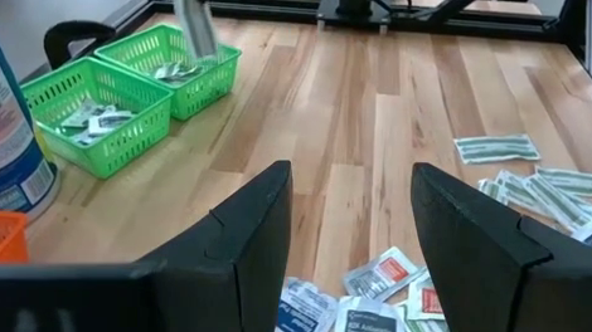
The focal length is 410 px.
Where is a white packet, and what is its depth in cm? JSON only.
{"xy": [375, 279], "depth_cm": 33.2}
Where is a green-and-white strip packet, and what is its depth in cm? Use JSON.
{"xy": [490, 149], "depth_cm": 46.6}
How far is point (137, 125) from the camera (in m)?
0.417
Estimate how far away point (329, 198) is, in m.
0.404
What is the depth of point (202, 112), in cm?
51.2
